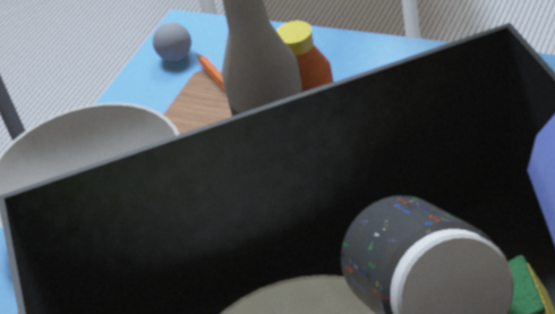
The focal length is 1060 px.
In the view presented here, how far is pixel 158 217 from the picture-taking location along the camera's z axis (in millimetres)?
773

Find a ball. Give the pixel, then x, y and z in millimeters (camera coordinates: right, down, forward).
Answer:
(171, 41), at (-105, -115, 1074)

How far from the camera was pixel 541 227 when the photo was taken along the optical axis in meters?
0.83

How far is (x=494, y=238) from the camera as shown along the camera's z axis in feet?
2.75

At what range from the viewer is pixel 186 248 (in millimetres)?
800

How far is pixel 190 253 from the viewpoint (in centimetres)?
80.4

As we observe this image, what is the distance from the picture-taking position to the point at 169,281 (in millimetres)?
815

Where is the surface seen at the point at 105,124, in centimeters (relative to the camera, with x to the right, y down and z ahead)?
(-15.6, -3.0, 97.9)

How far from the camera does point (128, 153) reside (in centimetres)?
73.3

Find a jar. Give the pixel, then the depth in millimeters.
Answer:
(427,274), 605 millimeters

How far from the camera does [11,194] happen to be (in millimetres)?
723
